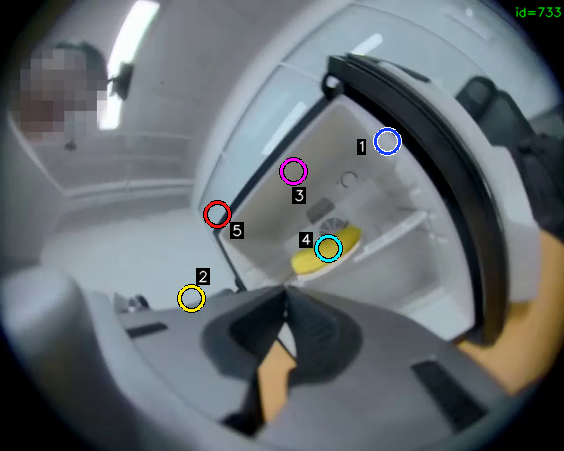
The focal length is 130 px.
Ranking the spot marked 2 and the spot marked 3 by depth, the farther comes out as the spot marked 2.
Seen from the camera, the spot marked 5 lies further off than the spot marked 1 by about 143.4 cm.
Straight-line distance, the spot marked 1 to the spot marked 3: 15.6 cm.
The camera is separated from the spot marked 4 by 23.8 cm.
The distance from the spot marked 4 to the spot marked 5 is 161.0 cm.
